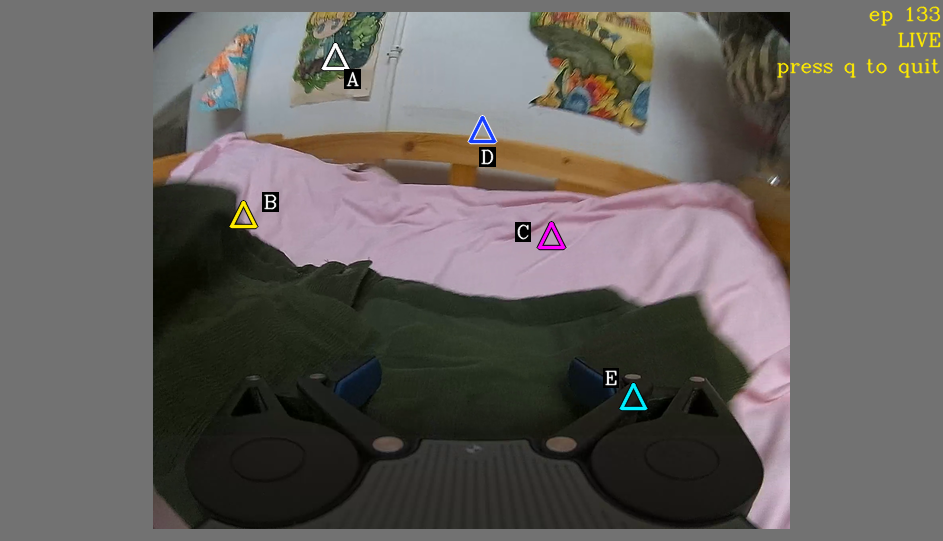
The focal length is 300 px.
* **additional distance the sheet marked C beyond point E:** 337 millimetres
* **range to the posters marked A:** 484 millimetres
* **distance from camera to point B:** 332 millimetres
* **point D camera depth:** 530 millimetres
